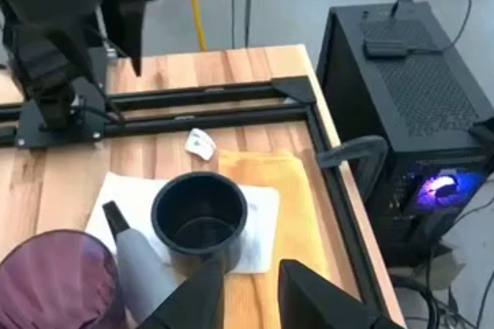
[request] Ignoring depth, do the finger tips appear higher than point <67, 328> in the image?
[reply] Yes.
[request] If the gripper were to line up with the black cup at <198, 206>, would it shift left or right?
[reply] Left!
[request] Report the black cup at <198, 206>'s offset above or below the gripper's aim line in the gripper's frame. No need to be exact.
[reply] You'd move 6 in down.
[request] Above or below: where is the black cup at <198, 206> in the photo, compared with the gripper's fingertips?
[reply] In the photo, the black cup at <198, 206> is above the gripper's fingertips.
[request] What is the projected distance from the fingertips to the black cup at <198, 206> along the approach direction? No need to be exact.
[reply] Estimated 16 in.
